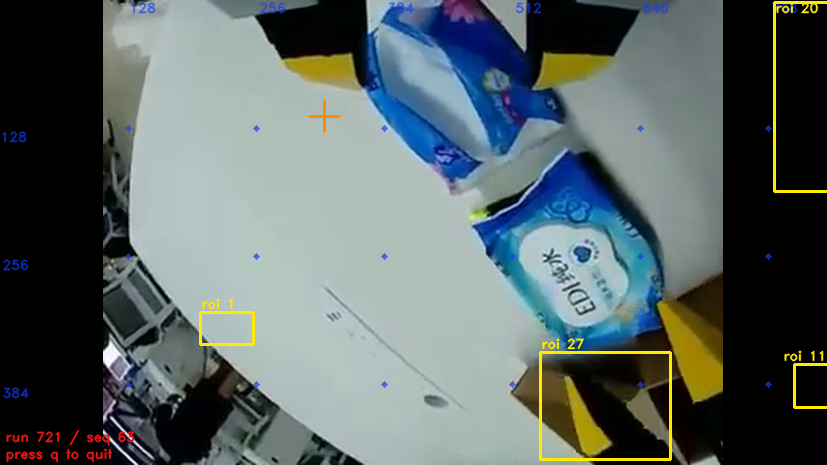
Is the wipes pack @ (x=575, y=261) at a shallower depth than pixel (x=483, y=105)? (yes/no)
no
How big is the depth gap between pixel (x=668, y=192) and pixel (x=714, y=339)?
about 132 millimetres
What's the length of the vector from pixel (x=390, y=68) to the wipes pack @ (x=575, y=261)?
about 196 millimetres
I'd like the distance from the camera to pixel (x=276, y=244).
about 412 millimetres
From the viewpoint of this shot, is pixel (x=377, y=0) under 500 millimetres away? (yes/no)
yes
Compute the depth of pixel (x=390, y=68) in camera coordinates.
about 189 millimetres
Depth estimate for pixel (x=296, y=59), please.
about 82 millimetres
